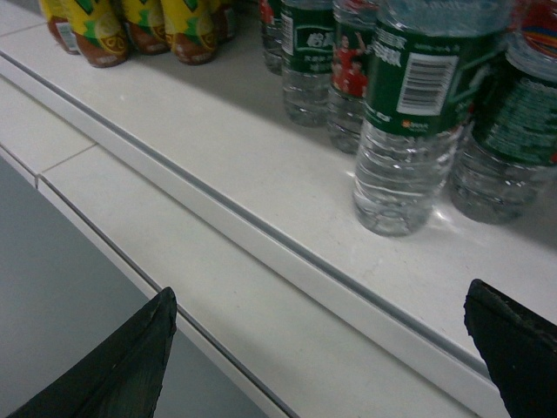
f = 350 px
Taking depth into account, what's the distance between the spot at (151, 172) and the spot at (529, 104)? Tell me briefly.

My estimate is 32.4 centimeters.

Please tell me the depth of the spot at (494, 109) as seen from the camera. Tell me briefly.

Around 21.7 centimeters.

Estimate how far from the lens the spot at (529, 104) is. Tell me briefly.

That's 19.8 centimeters.

Please report the distance between the lens and the spot at (83, 149). Tell me briefly.

It's about 43.6 centimeters away.

Determine the distance from the spot at (83, 149) to the spot at (337, 232). Tell me briefly.

My estimate is 35.0 centimeters.

Estimate, in the real 3D scene, the distance from the spot at (494, 109) to the spot at (481, 348). Tell me briefly.

Looks like 17.9 centimeters.

What is the distance between the camera and the spot at (319, 101)? Tell me briefly.

33.7 centimeters.

